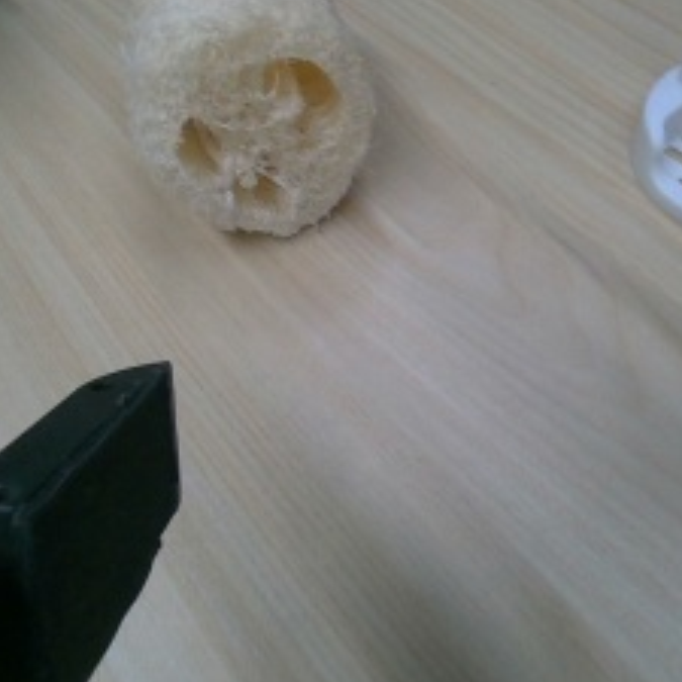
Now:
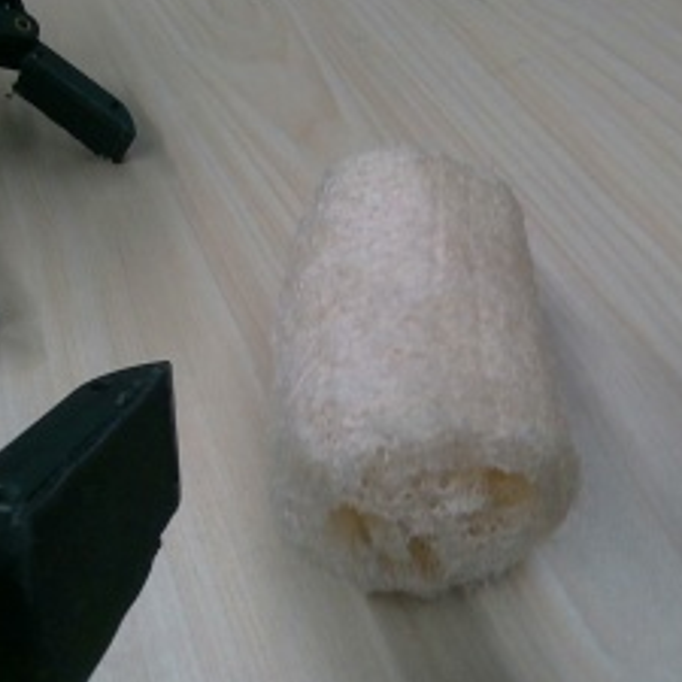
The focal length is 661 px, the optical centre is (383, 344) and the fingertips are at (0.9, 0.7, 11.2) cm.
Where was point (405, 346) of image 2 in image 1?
out of view
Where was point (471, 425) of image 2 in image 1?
[270, 15]
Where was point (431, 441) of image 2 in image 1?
[241, 27]
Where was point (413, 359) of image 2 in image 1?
out of view
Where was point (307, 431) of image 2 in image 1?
[151, 55]
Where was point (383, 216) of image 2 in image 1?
out of view
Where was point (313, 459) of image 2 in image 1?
[158, 70]
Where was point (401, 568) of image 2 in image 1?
[254, 197]
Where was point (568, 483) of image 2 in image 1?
[361, 81]
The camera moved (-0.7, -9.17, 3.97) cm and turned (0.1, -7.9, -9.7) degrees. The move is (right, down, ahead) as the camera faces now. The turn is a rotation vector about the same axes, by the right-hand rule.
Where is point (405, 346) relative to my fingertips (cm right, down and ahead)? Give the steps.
Same point in image 1: out of view, so can't triangulate
Depth by eye ≈ 12.4 cm
Right of the camera = (x - centre x) × depth / focal length = (405 - 383) × 12.4 / 661 = 0.4 cm
Down from the camera = (y - centre y) × depth / focal length = (346 - 344) × 12.4 / 661 = 0.0 cm
Offset = (right, down, depth) - fingertips = (0.4, 0.0, 12.4) - (0.9, 0.7, 11.2) = (-0.5, -0.7, 1.2) cm
Between the fingers? maybe
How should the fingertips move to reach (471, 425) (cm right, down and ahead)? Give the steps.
Same point in image 1: (270, 15)
Lens distortion: small
With the camera's turn undone = (270, 15) rotated by (-0.1, 7.9, 9.7) degrees = (418, 13)
Disparity in y = 13 - 425 = -412 px
Pixels from centre = 13 - 344 = -331 px
Depth = (focal length × move down - pixels from centre × move ahead) / disparity = (661 × (-9.17) - (-331) × 3.97) / (-412) = (-6061.37 - (-1314.07)) / (-412) = -4747.3 / (-412) = 11.5 cm
Right of the camera = (x - centre x) × depth / focal length = (471 - 383) × 11.5 / 661 = 1.5 cm
Down from the camera = (y - centre y) × depth / focal length = (425 - 344) × 11.5 / 661 = 1.4 cm
Offset = (right, down, depth) - fingertips = (1.5, 1.4, 11.5) - (0.9, 0.7, 11.2) = (0.6, 0.7, 0.3) cm
Between the fingers? yes
